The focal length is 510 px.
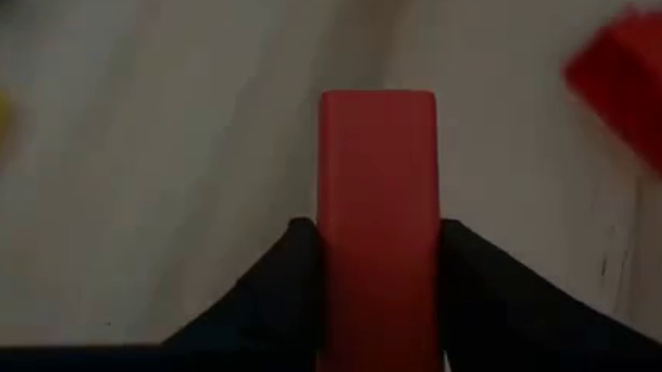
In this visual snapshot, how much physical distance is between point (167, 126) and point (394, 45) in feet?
0.332

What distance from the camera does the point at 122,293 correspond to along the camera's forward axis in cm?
18.3

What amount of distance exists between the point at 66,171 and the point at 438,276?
0.527ft

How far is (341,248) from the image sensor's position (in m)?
0.094

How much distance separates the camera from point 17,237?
188 millimetres

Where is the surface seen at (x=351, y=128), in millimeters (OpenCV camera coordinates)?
(4, -11, 97)

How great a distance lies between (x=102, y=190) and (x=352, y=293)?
139 millimetres

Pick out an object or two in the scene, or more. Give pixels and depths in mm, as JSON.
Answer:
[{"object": "red bar", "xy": [377, 173], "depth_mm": 95}]

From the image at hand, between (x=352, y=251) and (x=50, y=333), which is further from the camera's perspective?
(x=50, y=333)

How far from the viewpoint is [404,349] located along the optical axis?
0.295 feet

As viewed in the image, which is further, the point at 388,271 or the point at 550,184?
the point at 550,184

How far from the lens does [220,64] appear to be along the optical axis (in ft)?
0.693

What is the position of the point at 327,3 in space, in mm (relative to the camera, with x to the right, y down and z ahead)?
(-1, -81, 221)

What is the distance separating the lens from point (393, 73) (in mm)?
212

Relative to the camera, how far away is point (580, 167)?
0.201 meters

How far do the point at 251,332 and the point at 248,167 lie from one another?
140mm

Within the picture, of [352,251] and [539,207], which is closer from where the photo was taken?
[352,251]

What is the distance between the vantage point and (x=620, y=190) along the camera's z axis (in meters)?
0.199
